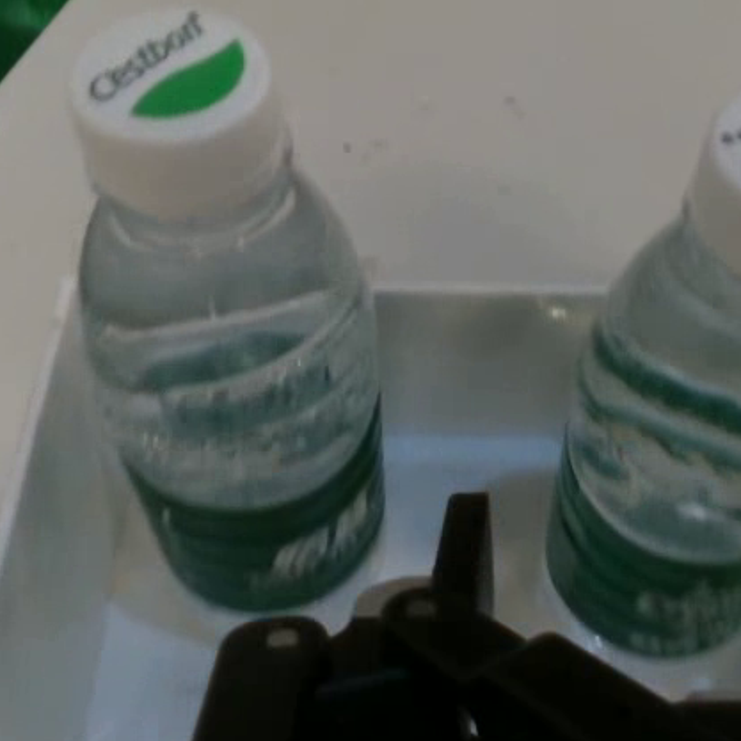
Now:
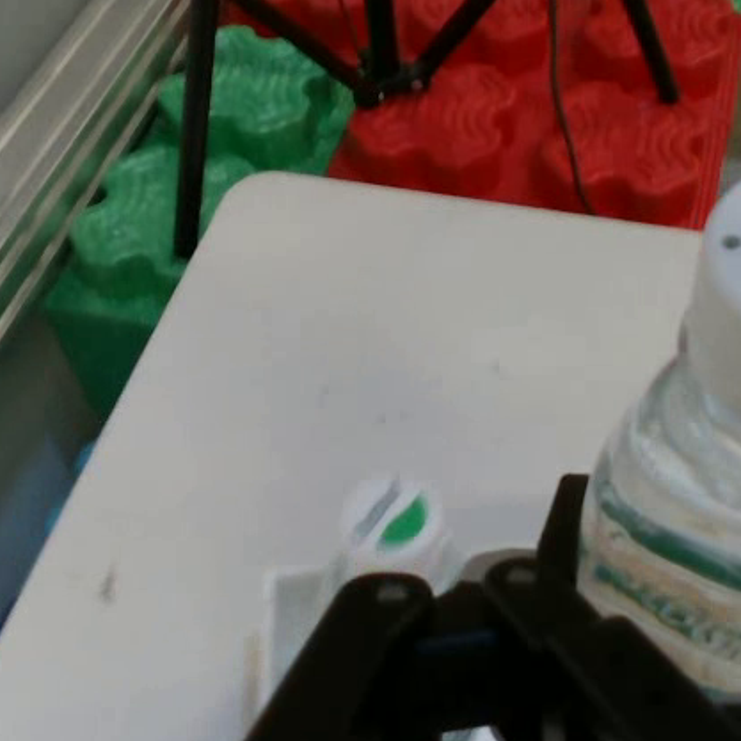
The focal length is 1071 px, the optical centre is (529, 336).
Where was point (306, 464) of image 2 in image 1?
hidden
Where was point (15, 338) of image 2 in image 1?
out of view
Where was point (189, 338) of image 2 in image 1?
[105, 21]
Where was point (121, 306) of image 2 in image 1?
hidden
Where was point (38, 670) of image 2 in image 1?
out of view
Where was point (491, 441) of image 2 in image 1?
[489, 188]
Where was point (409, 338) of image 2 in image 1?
[397, 54]
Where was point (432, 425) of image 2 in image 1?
[412, 160]
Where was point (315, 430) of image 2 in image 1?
hidden
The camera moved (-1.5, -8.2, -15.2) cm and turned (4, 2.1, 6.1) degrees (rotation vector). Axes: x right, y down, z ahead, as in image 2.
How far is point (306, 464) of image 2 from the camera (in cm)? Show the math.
In image 1: hidden, so can't triangulate
Estimated depth ~ 56.5 cm
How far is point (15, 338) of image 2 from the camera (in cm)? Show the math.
In image 1: out of view, so can't triangulate
Estimated depth ~ 73.3 cm
